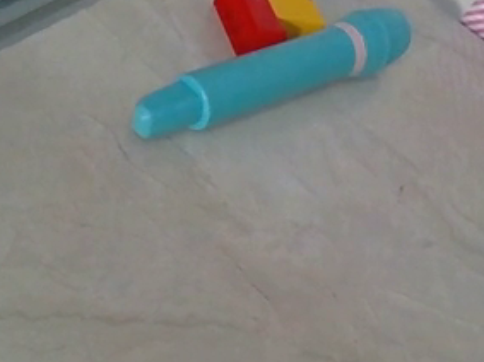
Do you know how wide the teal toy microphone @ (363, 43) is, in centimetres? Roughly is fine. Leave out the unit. 3
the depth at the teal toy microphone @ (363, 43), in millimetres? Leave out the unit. 452
